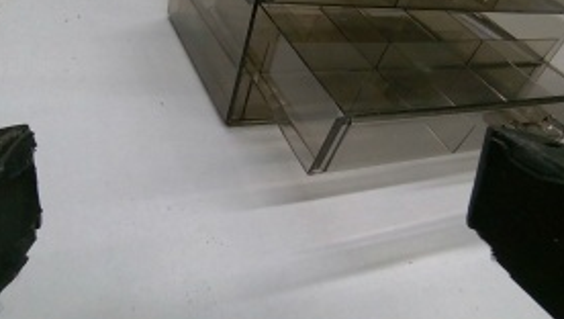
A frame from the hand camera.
Q: Say the depth of point (144, 197). Answer in cm.
A: 19.3
Q: Say the depth of point (460, 305). Answer in cm.
A: 20.1
Q: Say the depth of point (299, 189). Answer in cm.
A: 22.5
Q: Say the depth of point (58, 66). Answer in cm.
A: 24.4
Q: Say the depth of point (70, 230). Answer in cm.
A: 17.1
Q: Say the depth of point (389, 148). Answer in cm.
A: 19.7
